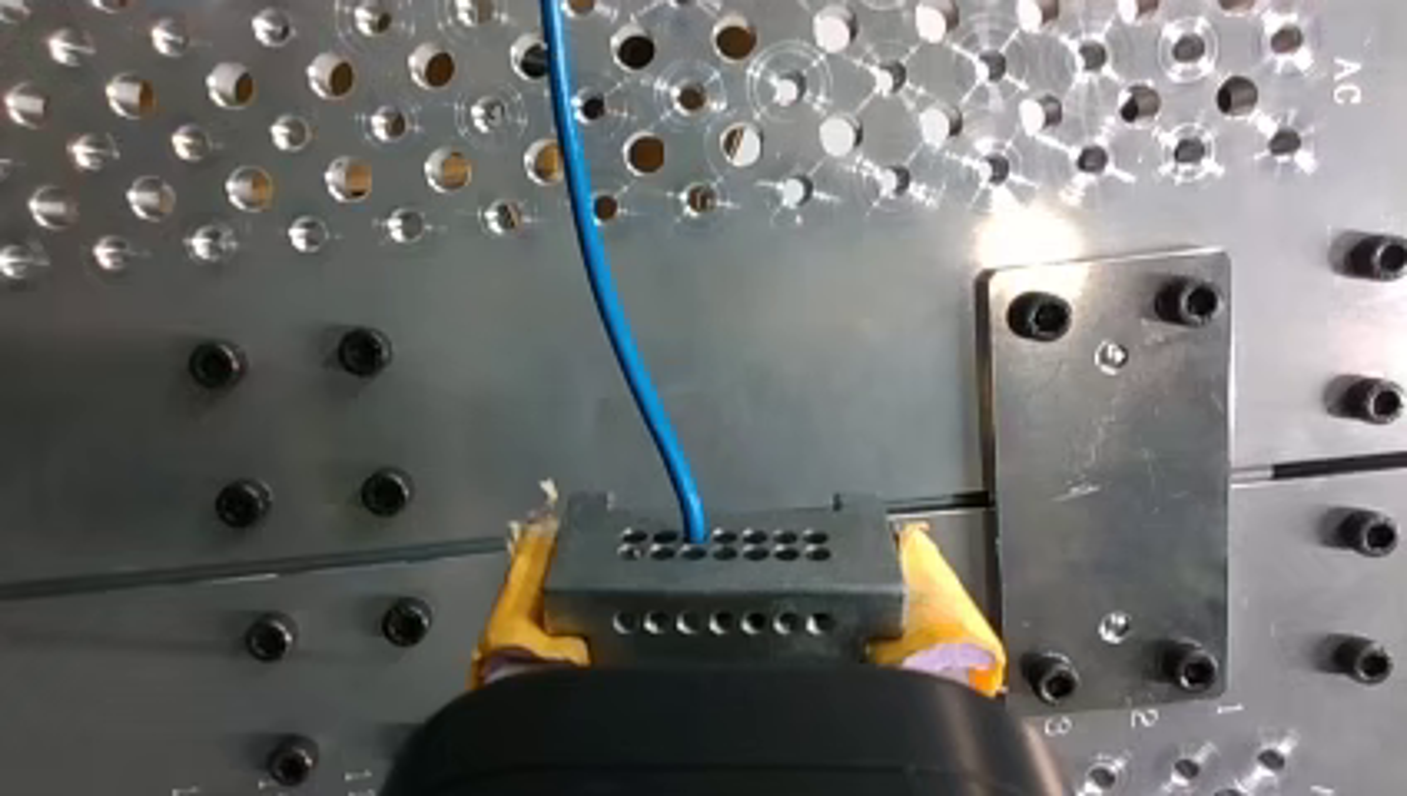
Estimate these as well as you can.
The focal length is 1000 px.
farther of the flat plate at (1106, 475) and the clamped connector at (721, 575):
flat plate
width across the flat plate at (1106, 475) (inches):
2.0
